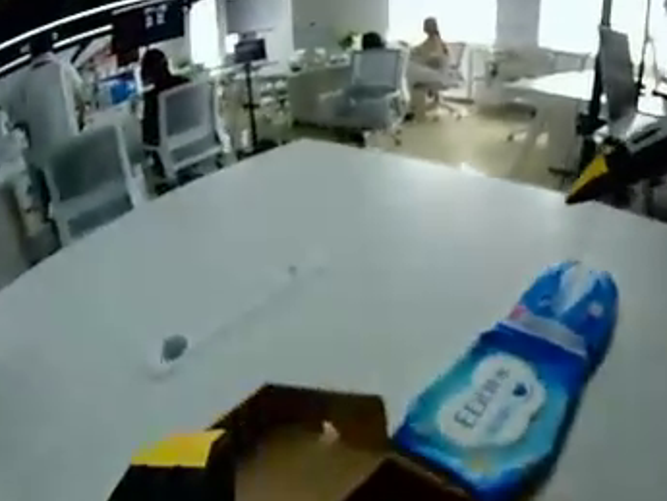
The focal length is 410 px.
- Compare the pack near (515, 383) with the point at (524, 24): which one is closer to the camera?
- That's the pack near (515, 383).
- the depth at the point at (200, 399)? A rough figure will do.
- I'd estimate 42 centimetres.
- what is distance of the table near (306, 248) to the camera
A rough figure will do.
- 66 centimetres from the camera.
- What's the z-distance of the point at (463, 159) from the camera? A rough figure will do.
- Depth: 310 centimetres.
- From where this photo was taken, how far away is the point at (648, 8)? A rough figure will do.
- That's 114 centimetres.
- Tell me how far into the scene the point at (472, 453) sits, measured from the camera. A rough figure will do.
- Approximately 27 centimetres.
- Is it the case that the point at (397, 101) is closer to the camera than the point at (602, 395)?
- nope
